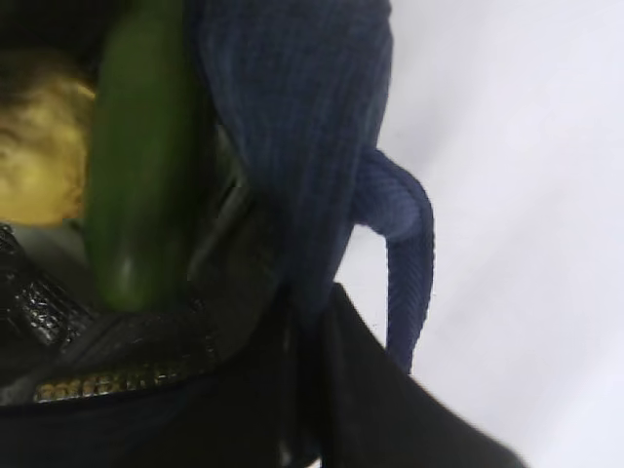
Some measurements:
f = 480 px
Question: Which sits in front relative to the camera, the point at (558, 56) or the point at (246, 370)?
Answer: point at (246, 370)

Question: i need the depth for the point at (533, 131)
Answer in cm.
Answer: 33.2

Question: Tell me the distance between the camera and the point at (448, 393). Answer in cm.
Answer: 34.3

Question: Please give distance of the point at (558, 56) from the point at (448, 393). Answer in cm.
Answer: 24.6

